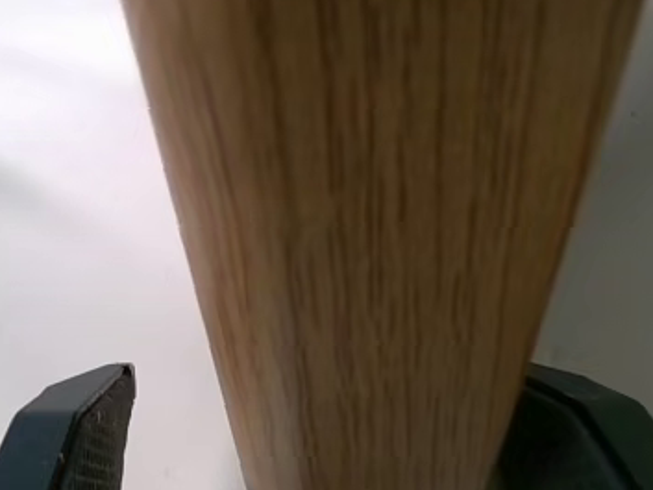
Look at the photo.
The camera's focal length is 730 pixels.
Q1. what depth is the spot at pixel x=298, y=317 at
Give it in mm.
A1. Estimated at 62 mm.

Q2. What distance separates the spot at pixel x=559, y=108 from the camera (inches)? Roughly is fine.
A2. Roughly 2 in from the viewpoint.

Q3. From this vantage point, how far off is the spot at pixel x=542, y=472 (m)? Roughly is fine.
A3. 0.08 m or so.

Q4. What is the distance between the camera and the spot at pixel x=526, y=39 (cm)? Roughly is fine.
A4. Roughly 5 cm.

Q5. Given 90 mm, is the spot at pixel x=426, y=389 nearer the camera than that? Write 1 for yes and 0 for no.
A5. 1

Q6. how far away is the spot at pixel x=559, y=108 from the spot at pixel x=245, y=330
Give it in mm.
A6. About 31 mm apart.

